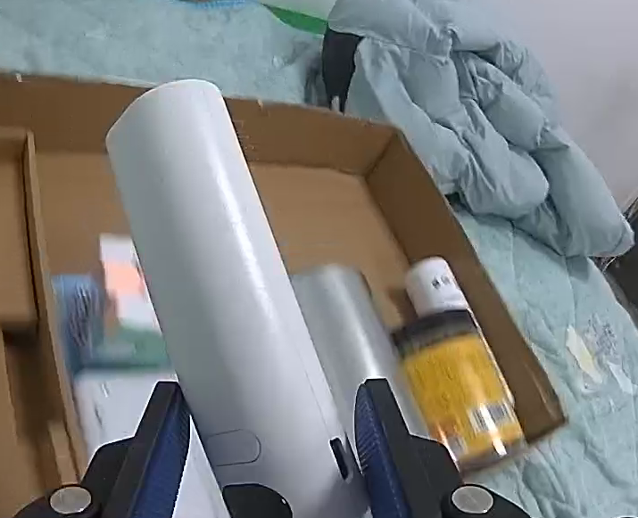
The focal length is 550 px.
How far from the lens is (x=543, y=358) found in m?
0.62

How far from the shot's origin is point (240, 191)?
11.8 cm

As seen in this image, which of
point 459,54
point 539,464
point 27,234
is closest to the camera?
point 27,234

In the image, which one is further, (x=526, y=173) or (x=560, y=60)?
(x=560, y=60)

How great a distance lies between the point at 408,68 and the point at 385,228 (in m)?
0.23

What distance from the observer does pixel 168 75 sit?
66.6cm

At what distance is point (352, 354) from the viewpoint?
36.5cm

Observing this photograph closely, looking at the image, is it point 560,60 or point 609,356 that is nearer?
point 609,356

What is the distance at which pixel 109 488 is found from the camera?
0.08m

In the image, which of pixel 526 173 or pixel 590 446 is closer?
pixel 590 446

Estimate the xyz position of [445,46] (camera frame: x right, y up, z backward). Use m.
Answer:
(0.172, 0.279, -0.679)

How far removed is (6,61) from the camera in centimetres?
54.1

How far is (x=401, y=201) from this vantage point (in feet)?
2.09

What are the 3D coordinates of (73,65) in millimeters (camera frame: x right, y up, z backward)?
(-296, 237, -594)

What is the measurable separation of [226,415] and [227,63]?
72.9 cm

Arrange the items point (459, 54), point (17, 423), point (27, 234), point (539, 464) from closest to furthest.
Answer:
point (17, 423) < point (27, 234) < point (539, 464) < point (459, 54)

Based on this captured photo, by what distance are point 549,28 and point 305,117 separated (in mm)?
1198

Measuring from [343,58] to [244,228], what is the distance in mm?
717

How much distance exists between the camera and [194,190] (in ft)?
0.37

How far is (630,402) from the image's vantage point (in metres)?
0.67

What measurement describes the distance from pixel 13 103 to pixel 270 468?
442mm

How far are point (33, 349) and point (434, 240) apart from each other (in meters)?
0.42

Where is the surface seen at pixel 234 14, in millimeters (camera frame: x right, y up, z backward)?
(-136, 409, -850)
